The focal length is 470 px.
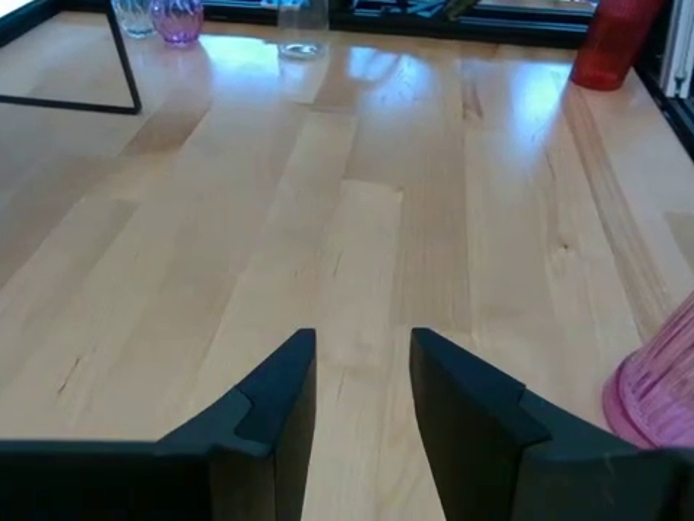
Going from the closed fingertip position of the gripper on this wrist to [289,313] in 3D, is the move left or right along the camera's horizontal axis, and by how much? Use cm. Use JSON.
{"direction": "left", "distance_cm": 3.7}

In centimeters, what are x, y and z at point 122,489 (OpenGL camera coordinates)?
(-1.7, -1.7, -3.4)

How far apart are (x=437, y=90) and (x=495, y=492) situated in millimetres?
460

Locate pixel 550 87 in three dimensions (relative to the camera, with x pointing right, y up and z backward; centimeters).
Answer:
(20.6, 17.6, -48.9)

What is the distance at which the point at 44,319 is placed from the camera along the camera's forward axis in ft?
0.844

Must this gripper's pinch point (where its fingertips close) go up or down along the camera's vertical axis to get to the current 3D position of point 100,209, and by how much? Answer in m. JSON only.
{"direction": "up", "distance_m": 0.057}

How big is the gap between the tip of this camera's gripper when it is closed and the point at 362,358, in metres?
0.146

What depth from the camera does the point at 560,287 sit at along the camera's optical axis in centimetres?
29.5

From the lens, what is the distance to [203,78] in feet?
1.556

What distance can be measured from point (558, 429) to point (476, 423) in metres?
0.013

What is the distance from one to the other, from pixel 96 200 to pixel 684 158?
47.3 cm

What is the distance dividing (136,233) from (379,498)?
22.6cm

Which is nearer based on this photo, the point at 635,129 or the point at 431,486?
the point at 431,486

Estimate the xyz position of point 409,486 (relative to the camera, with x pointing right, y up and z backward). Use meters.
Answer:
(0.027, -0.100, -0.207)

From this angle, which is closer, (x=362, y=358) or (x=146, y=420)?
(x=146, y=420)

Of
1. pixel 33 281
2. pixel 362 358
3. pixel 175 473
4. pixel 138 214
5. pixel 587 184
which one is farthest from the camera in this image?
pixel 587 184

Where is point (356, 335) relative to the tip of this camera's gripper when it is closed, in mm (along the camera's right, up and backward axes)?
(2, -21, -153)

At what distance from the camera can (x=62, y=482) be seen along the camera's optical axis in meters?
0.034

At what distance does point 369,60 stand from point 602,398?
41.4 cm

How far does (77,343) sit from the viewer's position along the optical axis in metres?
0.248

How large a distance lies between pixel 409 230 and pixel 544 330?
106 mm

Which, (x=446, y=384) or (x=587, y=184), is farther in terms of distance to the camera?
(x=587, y=184)

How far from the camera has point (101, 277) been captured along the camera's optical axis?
282 millimetres

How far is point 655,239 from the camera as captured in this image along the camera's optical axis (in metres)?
0.332

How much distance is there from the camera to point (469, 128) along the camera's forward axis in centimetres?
42.5

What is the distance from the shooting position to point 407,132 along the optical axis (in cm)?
41.6

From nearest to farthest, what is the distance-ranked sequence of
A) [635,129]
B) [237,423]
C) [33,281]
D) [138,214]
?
[237,423]
[33,281]
[138,214]
[635,129]
